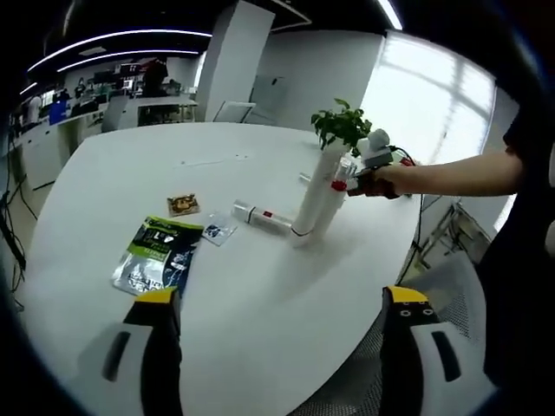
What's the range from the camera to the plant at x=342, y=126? Its depth is about 87.2 cm.
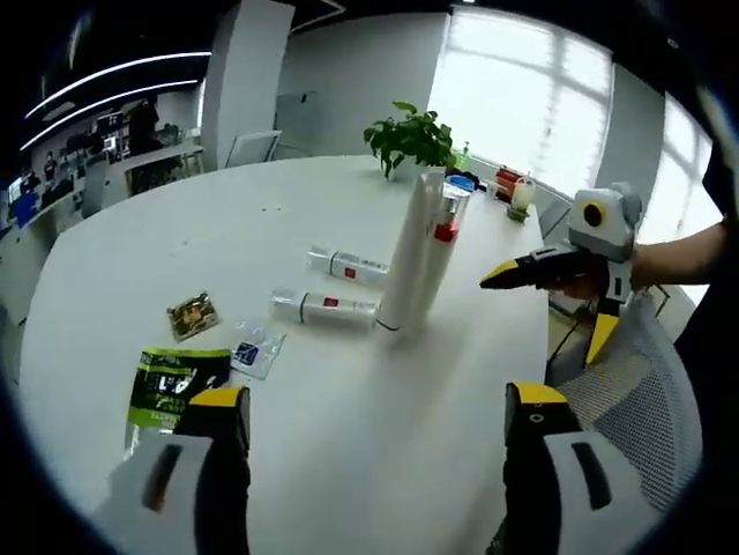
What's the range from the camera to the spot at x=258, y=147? Its depth is about 104.5 cm.
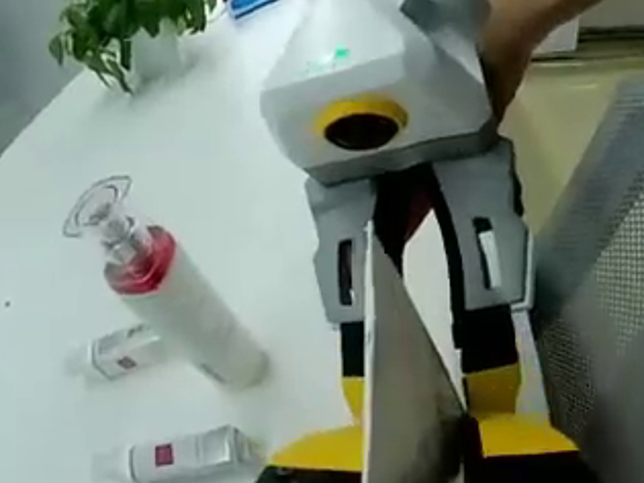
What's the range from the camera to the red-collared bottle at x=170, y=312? Its depth is about 22.6 cm.
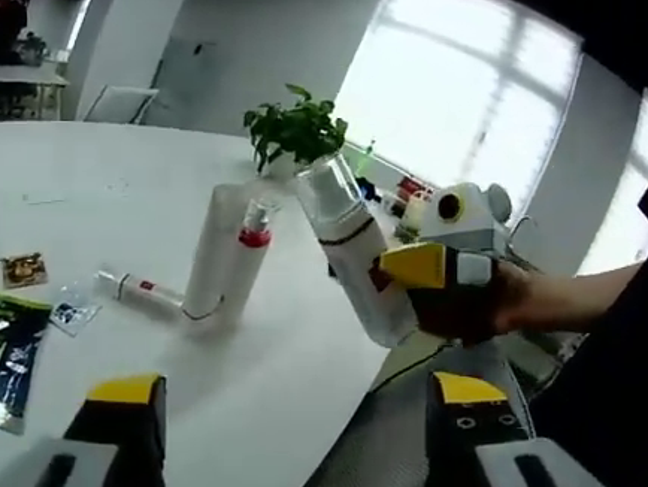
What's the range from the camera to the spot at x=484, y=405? Its depth is about 8.3 cm.
